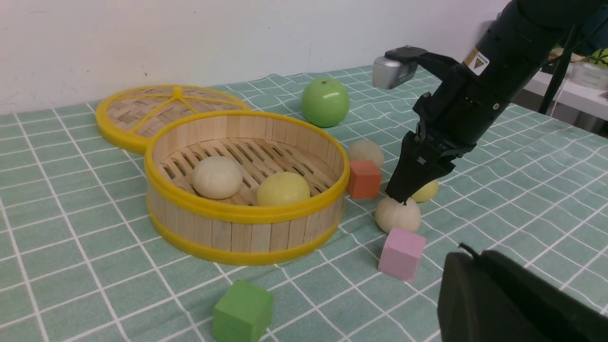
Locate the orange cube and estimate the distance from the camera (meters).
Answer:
[363, 178], 0.524 meters

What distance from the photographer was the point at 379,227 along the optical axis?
1.589 ft

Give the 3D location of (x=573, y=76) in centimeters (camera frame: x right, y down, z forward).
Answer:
(72.1, -27.1, 116.5)

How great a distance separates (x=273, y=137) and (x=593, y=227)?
0.418m

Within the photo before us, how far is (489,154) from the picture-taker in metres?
0.696

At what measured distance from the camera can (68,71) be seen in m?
0.609

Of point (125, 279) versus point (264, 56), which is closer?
point (125, 279)

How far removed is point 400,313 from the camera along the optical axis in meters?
0.378

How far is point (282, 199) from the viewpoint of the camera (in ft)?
1.387

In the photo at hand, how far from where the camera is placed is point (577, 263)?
1.539 ft

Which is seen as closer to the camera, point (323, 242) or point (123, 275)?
point (123, 275)

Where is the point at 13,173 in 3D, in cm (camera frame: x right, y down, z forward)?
(-32.1, -0.3, 47.1)

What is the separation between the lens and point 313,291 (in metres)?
0.387

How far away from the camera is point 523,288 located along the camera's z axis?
0.312 feet

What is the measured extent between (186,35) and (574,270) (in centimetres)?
62.4

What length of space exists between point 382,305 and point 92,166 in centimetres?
36.3

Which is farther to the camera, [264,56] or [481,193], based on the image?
[264,56]

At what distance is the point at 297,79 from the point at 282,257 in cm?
52.2
